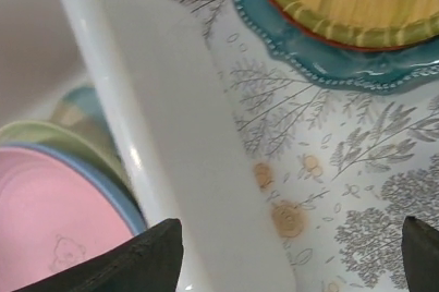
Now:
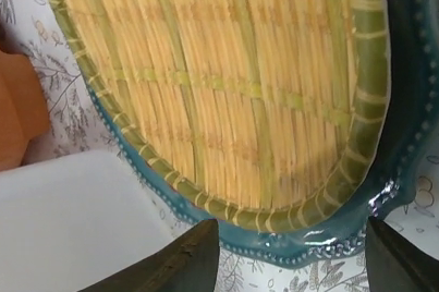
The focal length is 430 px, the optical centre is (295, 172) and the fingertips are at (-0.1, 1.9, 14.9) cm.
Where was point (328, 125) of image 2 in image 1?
out of view
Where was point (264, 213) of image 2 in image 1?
[393, 29]
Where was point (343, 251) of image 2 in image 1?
out of view
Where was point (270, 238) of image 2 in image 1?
[376, 65]
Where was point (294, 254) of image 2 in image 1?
[395, 78]
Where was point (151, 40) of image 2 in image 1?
out of view
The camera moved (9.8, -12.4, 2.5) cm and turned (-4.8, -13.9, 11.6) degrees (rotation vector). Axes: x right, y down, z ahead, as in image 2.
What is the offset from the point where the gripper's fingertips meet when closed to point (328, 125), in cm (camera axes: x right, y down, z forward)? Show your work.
Match in image 1: out of view, so can't triangulate
Depth ≈ 13.2 cm
Right of the camera = (x - centre x) · depth / focal length = (328 - 295) · 13.2 / 430 = 1.0 cm
Down from the camera = (y - centre y) · depth / focal length = (125 - 172) · 13.2 / 430 = -1.4 cm
Offset = (right, down, depth) - fingertips = (1.0, -1.4, 13.2) - (-0.1, 1.9, 14.9) = (1.1, -3.3, -1.7) cm
If I closed now, would that point be between the fingertips? no
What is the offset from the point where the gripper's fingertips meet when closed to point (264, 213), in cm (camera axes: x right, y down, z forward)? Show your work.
Match in image 1: (393, 29)
Lens distortion: small
With the camera's turn undone = (393, 29) rotated by (4.8, 13.9, -11.6) degrees = (477, -57)
Shift in y = -57 - 213 = -270 px
Pixels from centre = -57 - 172 = -229 px
Depth = (focal length · move down - pixels from centre · move ahead) / shift = (430 · (-12.4) - (-229) · 2.5) / (-270) = (-5332 - (-572.5)) / (-270) = -4759.5 / (-270) = 17.6 cm
Right of the camera = (x - centre x) · depth / focal length = (264 - 295) · 17.6 / 430 = -1.3 cm
Down from the camera = (y - centre y) · depth / focal length = (213 - 172) · 17.6 / 430 = 1.7 cm
Offset = (right, down, depth) - fingertips = (-1.3, 1.7, 17.6) - (-0.1, 1.9, 14.9) = (-1.2, -0.2, 2.7) cm
If I closed now, would that point be between the fingertips? no
